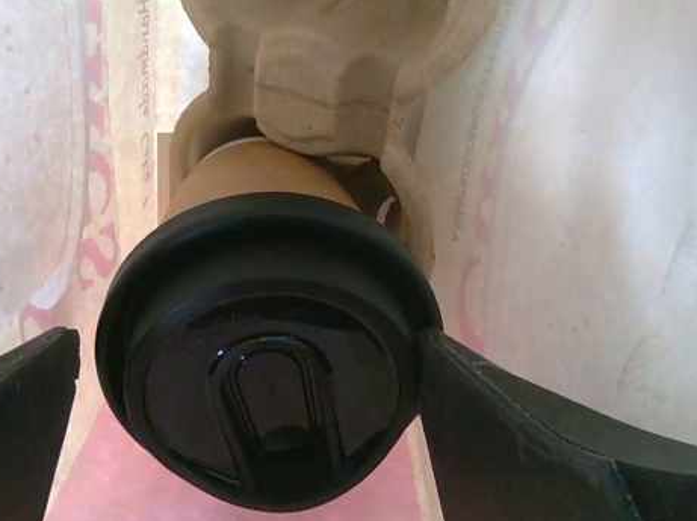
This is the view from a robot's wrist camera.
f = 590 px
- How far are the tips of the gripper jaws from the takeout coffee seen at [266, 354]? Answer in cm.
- Approximately 1.7 cm.
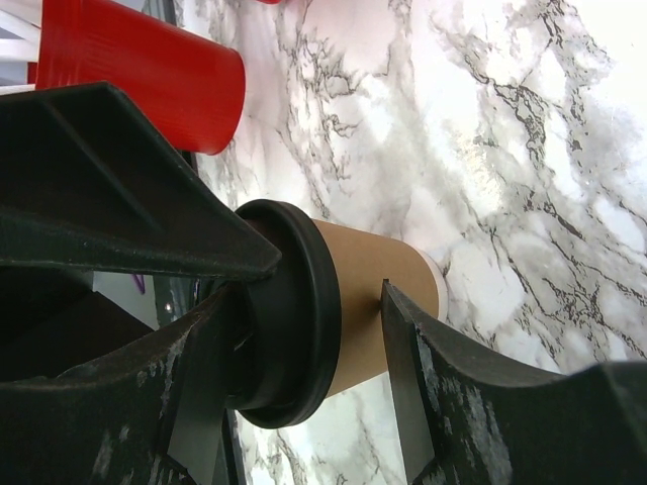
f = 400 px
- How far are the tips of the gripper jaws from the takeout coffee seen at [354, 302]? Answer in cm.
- Approximately 1.8 cm.
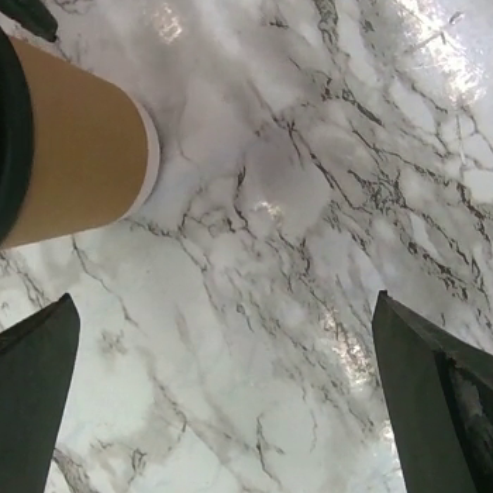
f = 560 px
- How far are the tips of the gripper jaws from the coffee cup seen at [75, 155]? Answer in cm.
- Approximately 8.1 cm.
